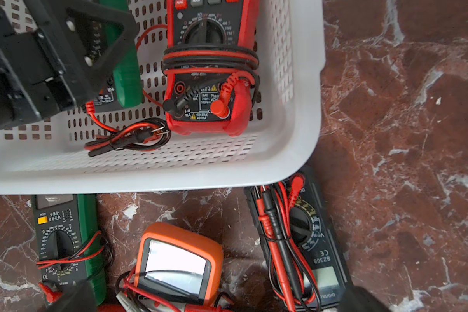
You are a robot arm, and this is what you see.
The basket located at 284,143 is where the orange multimeter located at 180,258 has to end up. Which way does it move, left or right?
(a) left
(b) right
(b) right
If the gripper were moved 0.04 m forward, would its fingertips pass beyond the basket located at 284,143?
(a) No
(b) Yes
(a) No
Pick the red multimeter located at 212,62 as your reference: is the basket located at 284,143 to the left or to the right in the frame?
(a) left
(b) right
(b) right
